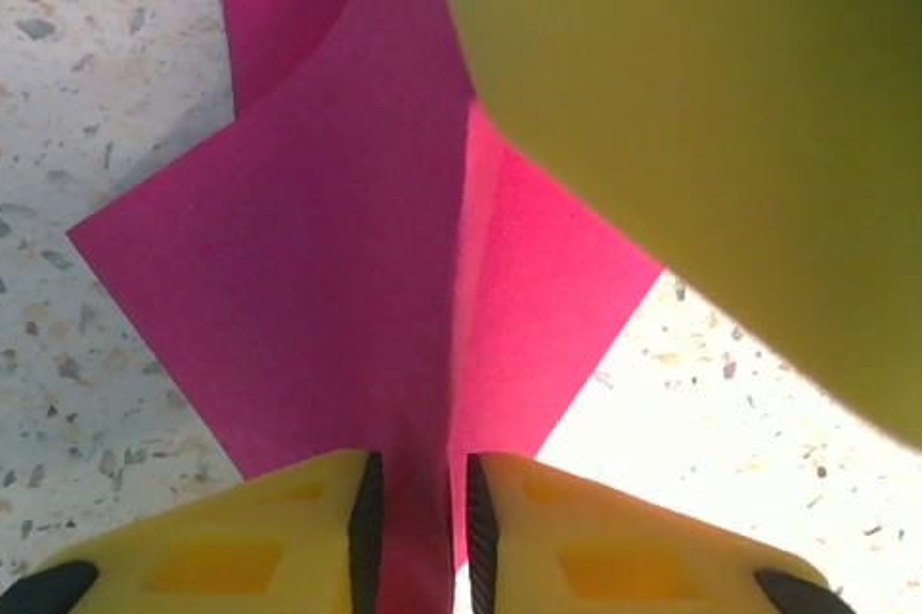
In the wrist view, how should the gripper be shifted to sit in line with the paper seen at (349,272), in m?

0.010 m left; 0.021 m up

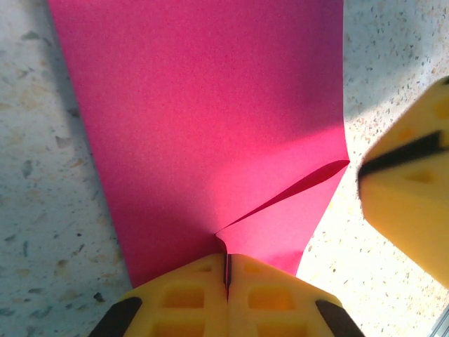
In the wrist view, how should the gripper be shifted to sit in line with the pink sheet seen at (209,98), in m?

0.006 m left; 0.055 m up

